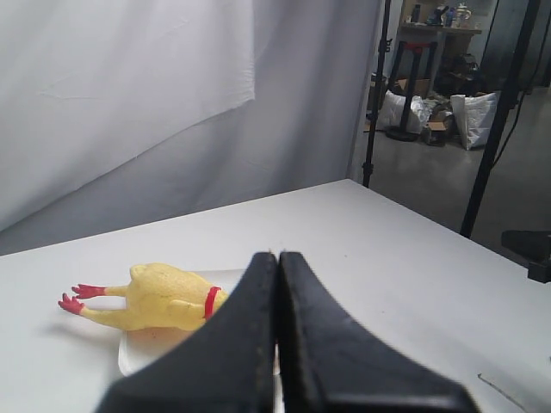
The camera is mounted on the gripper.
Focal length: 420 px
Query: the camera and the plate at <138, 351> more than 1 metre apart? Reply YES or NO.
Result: NO
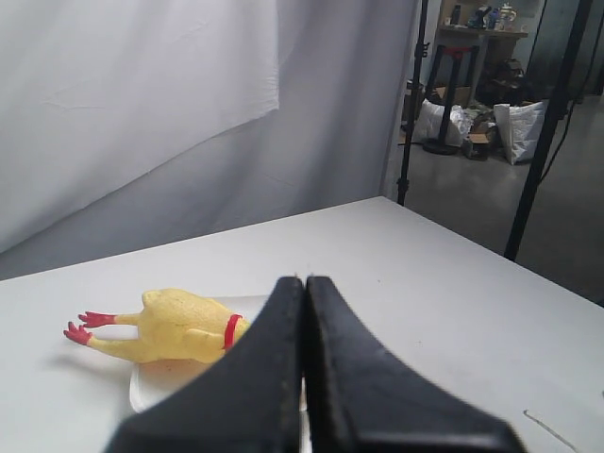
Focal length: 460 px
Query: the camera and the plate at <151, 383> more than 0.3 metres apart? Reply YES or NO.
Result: YES
